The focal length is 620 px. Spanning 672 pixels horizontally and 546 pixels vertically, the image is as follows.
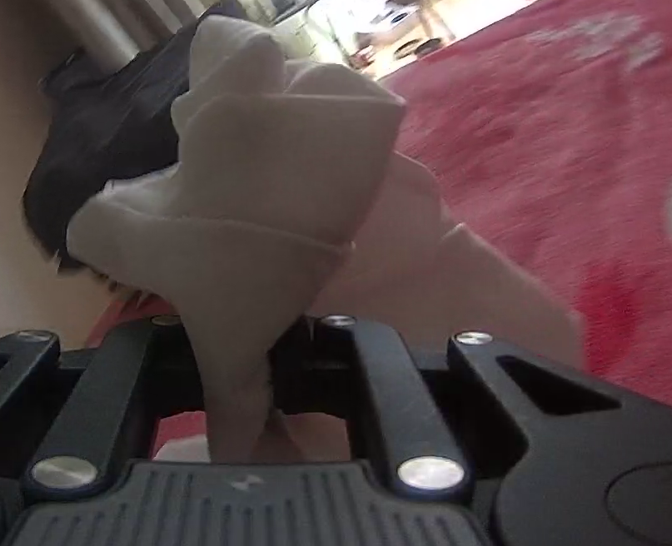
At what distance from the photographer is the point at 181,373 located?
9.8cm

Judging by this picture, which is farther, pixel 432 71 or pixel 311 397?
pixel 432 71

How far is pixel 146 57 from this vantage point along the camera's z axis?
603mm

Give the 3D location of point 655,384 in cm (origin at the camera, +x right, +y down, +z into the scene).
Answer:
(13.5, 5.2, 23.7)

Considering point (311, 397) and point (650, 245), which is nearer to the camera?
point (311, 397)

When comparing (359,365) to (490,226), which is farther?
(490,226)

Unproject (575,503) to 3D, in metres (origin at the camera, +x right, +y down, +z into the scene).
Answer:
(0.025, 0.024, 0.058)

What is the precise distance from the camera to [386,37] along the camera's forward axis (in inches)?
114.90

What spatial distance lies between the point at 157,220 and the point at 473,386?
0.183 ft

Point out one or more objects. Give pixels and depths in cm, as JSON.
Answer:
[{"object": "white garment", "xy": [260, 176], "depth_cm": 9.6}]

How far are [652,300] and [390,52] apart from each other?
2705 millimetres

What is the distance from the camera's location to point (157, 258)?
9.9 cm

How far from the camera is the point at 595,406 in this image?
77 millimetres

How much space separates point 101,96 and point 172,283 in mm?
571

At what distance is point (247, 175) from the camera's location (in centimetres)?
9.6

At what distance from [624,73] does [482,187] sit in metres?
0.153

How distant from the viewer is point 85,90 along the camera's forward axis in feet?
2.081

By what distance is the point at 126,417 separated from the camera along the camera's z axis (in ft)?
0.233
